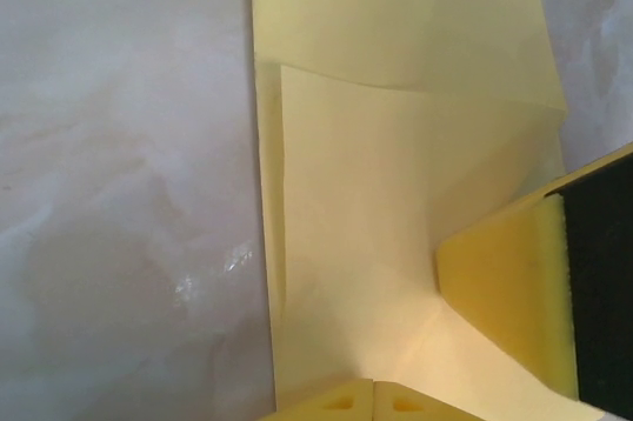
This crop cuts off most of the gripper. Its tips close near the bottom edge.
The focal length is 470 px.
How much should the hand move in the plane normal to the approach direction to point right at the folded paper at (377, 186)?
Right by 0.001 m / up by 0.036 m

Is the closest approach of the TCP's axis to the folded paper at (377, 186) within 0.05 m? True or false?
True

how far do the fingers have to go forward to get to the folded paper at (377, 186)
Approximately 0.031 m

